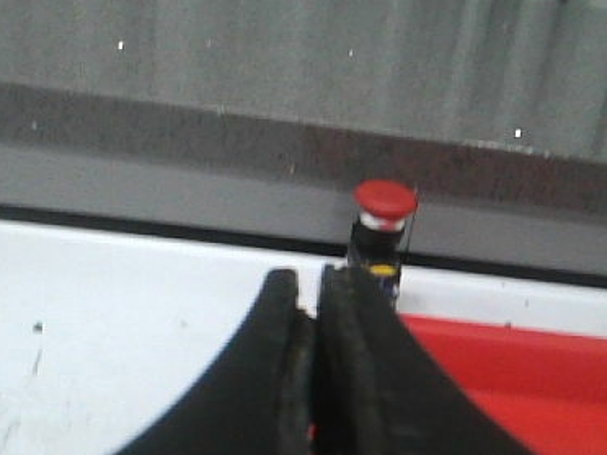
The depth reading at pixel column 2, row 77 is 20 inches.
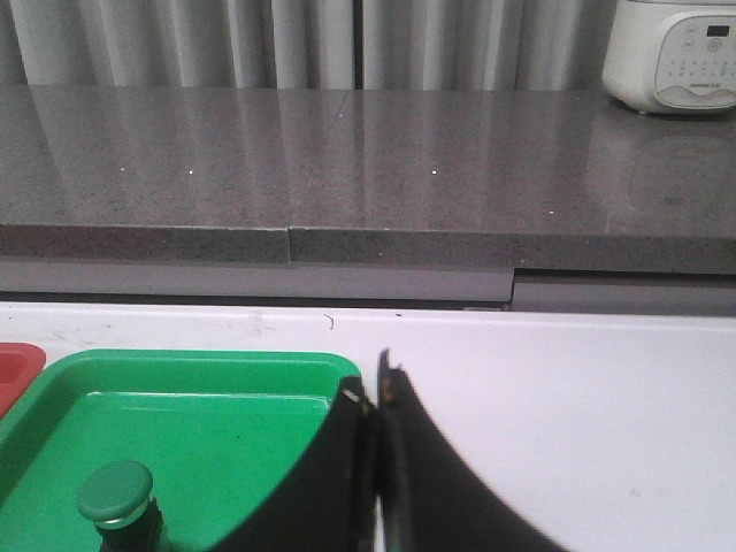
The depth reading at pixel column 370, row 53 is 44 inches.
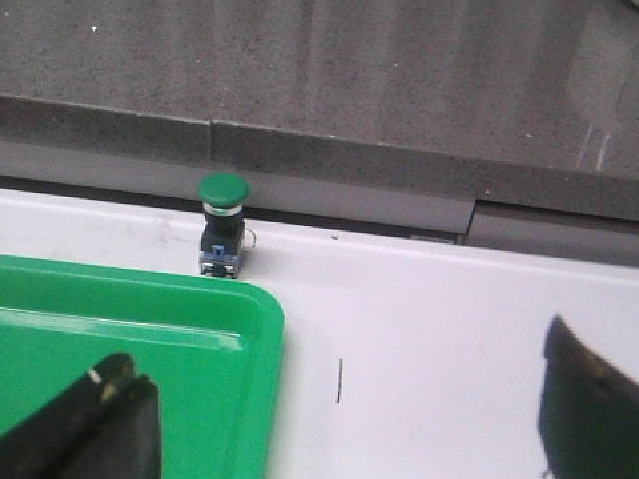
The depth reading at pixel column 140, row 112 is 20 inches.
